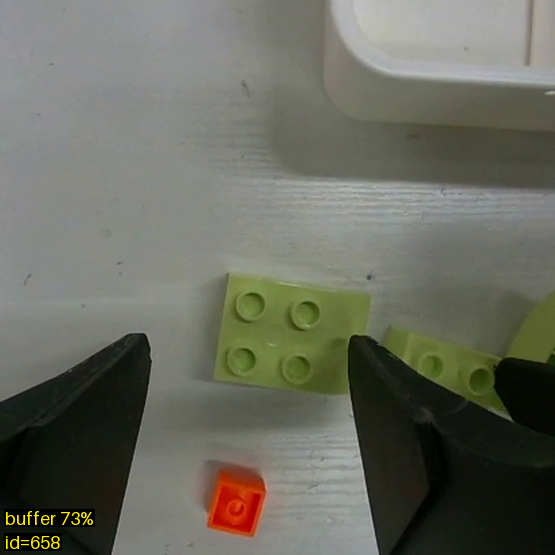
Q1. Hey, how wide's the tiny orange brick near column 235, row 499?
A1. about 16 mm

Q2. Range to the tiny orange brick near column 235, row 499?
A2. about 166 mm

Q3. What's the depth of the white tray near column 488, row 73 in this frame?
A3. about 113 mm

